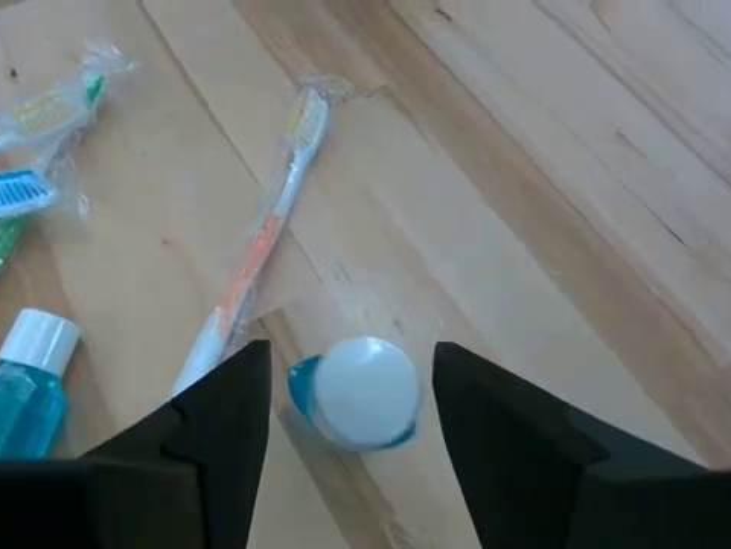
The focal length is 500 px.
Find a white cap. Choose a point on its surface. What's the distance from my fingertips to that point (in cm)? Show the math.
Where the fingertips would meet: at (355, 360), depth ≈ 10.9 cm
White cap: at (43, 336), depth ≈ 17.7 cm
Ahead = object depth − fingertip depth = 17.7 − 10.9 = 6.8 cm
Right of the fingertips ≈ -10.5 cm
Down from the fingertips ≈ 0.3 cm
Distance = √(ahead² + right² + down²) = √(6.8² + (-10.5)² + 0.3²) = 12.5 cm
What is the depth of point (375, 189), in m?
0.23
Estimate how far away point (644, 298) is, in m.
0.21
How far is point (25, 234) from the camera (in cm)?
21.1
